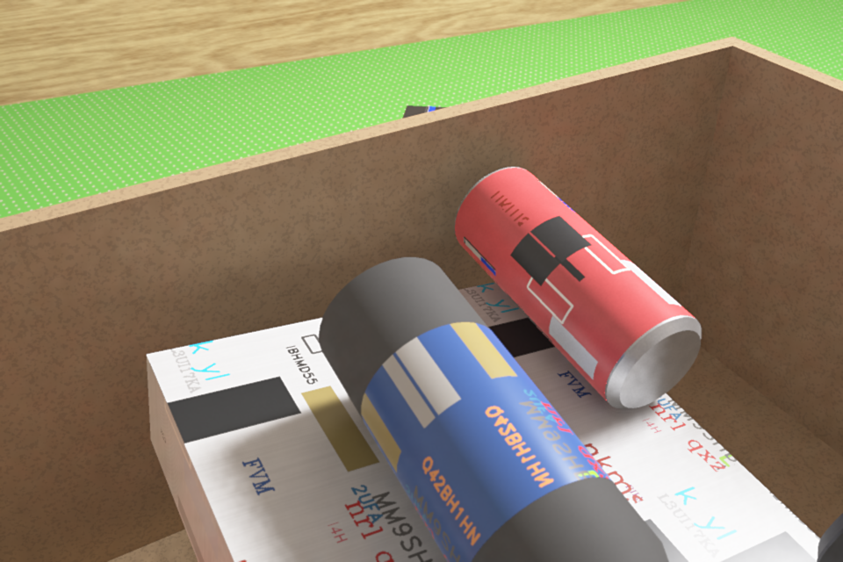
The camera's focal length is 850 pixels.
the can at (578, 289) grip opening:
5.1 cm
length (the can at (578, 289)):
13.8 cm
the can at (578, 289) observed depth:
37.8 cm
